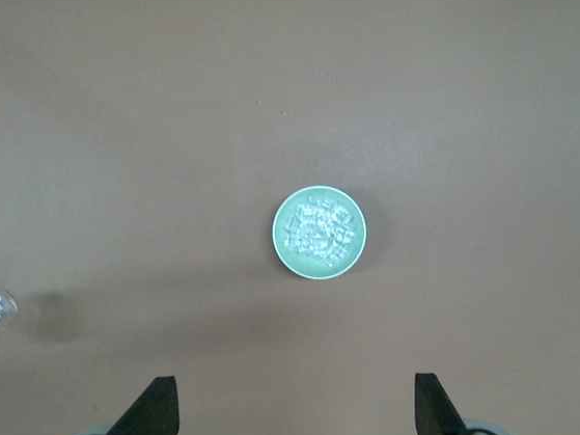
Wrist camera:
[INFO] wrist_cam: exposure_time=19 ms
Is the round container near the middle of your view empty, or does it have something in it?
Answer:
It has something in it: a pile of small, clear, shiny pieces.
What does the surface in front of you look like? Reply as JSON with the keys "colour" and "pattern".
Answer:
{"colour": "greyish beige", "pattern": "plain"}
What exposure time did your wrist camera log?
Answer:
The logged exposure time is 19 ms.
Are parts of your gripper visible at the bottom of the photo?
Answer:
Yes, two dark gripper fingers show at the bottom edge.
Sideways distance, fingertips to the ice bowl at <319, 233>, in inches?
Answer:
That's 0.4 inches right.
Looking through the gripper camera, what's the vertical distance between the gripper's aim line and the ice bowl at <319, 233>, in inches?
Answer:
Jog 0.4 inches up.
